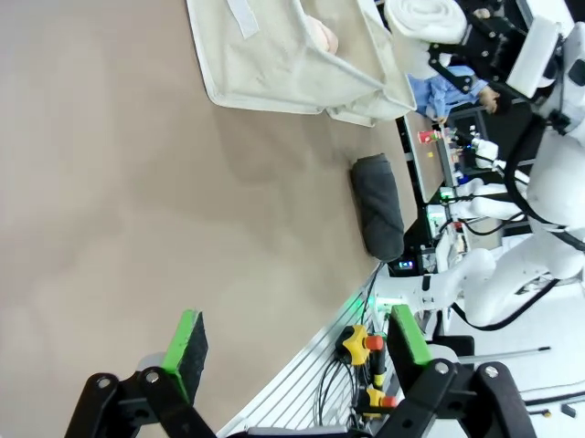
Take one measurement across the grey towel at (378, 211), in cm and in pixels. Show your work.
True size: about 21.1 cm
Opposite edges: (366, 156), (390, 261)
Size in the image = sqrt((390 - 366)^2 + (261 - 156)^2) = 108 px
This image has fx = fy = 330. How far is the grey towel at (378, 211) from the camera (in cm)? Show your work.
Depth = focal length * true size / size in the image = 330 * 21.1 / 108 = 64.5 cm
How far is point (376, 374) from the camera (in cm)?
87.4
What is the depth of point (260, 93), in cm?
35.8
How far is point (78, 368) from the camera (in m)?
0.184
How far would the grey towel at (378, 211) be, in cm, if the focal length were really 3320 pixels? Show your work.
Depth = focal length * true size / size in the image = 3320 * 21.1 / 108 = 648.6 cm
